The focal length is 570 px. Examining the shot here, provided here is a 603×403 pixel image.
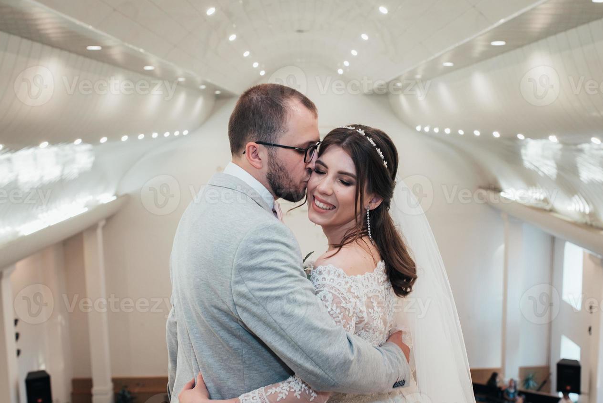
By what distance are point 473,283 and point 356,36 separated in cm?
770

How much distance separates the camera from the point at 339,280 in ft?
6.53

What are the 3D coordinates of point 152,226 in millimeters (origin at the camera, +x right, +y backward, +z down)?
(-3352, -12879, 563)

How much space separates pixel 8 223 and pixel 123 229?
17.0 ft

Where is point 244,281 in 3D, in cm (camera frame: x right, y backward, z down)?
(-16, -163, 23)

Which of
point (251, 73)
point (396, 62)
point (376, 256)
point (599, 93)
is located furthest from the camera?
point (251, 73)

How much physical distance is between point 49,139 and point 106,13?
2.77 metres

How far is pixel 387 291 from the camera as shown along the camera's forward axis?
2185 millimetres

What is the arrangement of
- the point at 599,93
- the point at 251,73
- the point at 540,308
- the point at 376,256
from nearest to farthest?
the point at 376,256
the point at 599,93
the point at 251,73
the point at 540,308

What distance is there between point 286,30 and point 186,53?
275 cm

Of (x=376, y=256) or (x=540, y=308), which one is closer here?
(x=376, y=256)

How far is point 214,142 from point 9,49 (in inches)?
335

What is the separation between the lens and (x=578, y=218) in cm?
868

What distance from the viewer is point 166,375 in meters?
12.7

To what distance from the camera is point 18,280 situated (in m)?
9.79

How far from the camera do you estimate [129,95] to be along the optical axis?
7257 millimetres

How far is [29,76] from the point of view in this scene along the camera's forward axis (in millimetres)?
4809

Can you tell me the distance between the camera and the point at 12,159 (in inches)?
250

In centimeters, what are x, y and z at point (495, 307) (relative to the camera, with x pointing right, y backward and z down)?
(466, -1346, 254)

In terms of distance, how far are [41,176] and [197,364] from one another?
6570 mm

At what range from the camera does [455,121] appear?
30.0ft

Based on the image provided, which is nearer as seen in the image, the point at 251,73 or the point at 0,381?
the point at 0,381

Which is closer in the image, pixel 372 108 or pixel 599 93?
pixel 599 93
